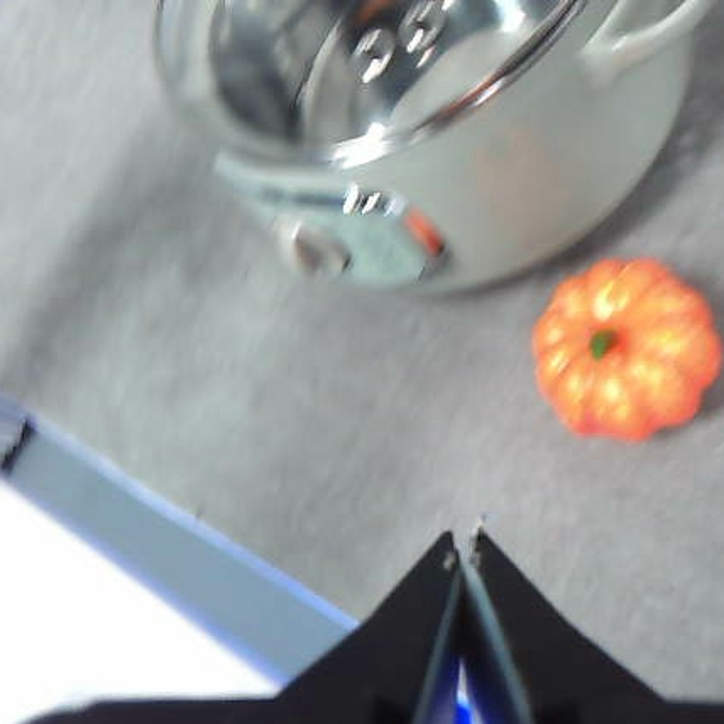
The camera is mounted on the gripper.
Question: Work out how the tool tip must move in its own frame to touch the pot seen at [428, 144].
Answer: left by 0.01 metres, up by 0.06 metres and forward by 0.20 metres

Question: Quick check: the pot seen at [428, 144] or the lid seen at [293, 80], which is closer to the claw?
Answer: the pot

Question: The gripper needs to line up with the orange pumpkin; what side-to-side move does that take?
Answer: right by 0.07 metres

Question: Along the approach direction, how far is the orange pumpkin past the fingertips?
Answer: 0.20 metres

